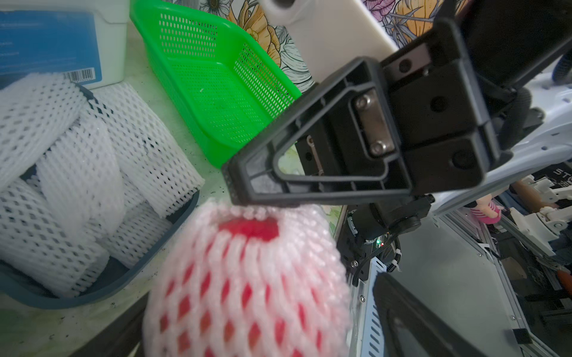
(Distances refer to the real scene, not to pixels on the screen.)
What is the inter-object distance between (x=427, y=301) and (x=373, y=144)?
1.547 feet

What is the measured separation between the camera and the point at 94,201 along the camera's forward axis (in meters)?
0.163

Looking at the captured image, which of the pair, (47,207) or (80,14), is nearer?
(47,207)

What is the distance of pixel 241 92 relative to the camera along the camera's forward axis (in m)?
0.514

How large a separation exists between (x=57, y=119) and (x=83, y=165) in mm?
61

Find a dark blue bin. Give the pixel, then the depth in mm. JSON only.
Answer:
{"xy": [93, 293], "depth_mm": 153}

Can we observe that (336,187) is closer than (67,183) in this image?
Yes

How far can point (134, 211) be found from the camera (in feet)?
0.709

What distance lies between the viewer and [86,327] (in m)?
0.184

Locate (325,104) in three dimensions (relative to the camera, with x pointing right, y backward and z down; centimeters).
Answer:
(2.1, -9.0, -2.9)

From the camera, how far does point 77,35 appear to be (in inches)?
10.23

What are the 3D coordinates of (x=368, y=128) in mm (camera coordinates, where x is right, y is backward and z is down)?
(46, -103, -21)

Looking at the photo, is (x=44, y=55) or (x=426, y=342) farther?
(x=44, y=55)

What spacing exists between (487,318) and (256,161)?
710 mm

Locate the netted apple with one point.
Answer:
(247, 293)

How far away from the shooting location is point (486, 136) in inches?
3.48

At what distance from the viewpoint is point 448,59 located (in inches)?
3.54

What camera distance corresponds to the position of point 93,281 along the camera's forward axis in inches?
7.67

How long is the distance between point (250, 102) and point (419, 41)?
44.9 centimetres
